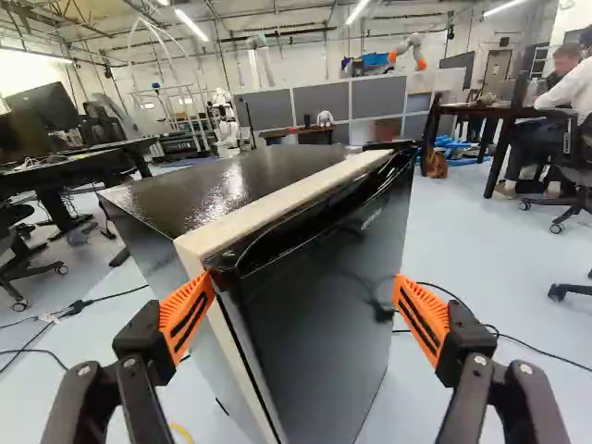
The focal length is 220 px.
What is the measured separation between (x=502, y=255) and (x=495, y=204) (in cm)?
85.2

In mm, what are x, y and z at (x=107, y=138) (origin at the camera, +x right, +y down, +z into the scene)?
(-1887, -900, 2047)

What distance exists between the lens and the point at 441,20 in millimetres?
6378

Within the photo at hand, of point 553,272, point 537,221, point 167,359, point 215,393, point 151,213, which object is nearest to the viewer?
point 167,359

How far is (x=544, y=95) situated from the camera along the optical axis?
1.429 metres

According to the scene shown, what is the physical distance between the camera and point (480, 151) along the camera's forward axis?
298.3 centimetres

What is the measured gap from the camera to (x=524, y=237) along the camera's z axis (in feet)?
4.889

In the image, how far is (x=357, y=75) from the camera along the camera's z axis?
124.35 inches

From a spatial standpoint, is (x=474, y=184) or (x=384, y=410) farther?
(x=474, y=184)

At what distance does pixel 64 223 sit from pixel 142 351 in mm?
3432

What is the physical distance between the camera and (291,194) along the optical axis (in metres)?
0.268

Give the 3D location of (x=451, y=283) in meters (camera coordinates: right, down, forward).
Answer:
(0.792, 0.276, 1.196)

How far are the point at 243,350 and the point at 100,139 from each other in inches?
107.08

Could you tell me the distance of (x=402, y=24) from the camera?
6.351 m

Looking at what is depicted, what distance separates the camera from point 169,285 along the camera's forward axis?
305mm

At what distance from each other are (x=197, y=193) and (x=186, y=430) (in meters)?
0.849

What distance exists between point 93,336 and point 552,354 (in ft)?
6.700

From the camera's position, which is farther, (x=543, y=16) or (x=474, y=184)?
(x=543, y=16)

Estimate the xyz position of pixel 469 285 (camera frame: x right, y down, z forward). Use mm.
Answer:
(872, 281, 1173)

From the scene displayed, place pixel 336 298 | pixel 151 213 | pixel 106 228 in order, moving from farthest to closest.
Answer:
pixel 106 228, pixel 336 298, pixel 151 213

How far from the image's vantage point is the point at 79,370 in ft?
0.315

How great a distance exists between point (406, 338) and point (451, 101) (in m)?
3.900

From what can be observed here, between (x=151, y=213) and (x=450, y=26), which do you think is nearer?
(x=151, y=213)
